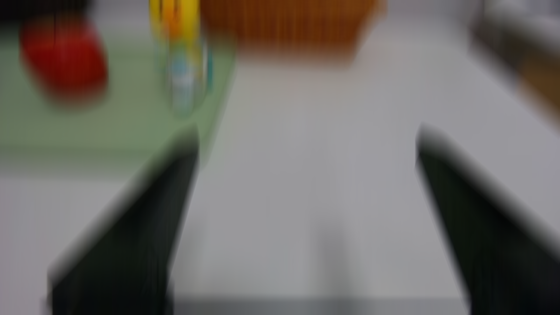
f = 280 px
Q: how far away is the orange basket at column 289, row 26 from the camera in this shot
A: 0.409 m
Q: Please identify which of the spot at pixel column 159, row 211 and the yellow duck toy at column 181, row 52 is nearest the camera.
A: the spot at pixel column 159, row 211
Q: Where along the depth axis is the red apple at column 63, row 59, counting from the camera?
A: 0.297 m
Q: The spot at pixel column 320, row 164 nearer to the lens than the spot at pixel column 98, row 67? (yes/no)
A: yes
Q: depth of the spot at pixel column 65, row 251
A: 0.196 m
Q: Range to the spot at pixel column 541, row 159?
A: 0.284 m
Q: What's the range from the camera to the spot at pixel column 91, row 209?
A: 0.222 m
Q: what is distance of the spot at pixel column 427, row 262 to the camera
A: 0.199 m
